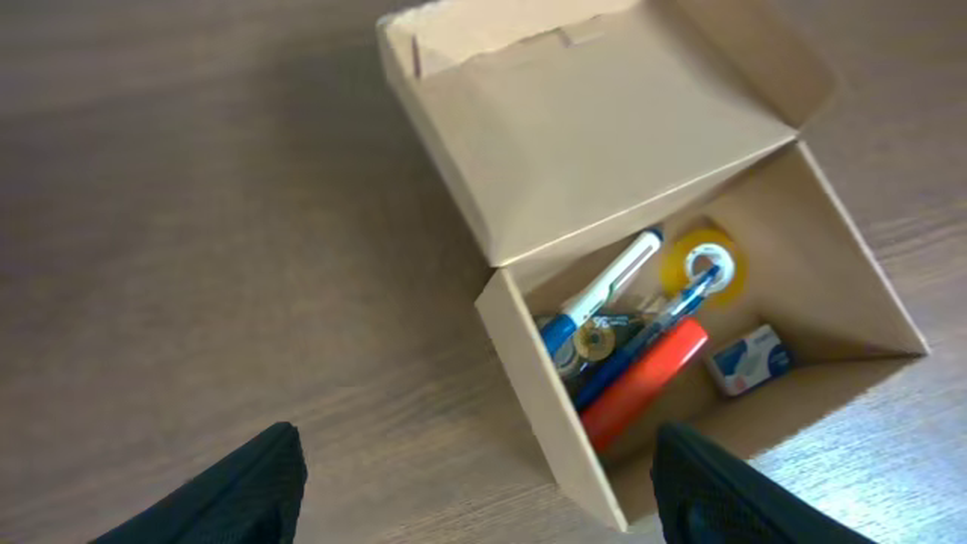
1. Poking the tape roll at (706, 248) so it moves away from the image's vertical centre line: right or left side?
left
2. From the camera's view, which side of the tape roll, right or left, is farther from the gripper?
right
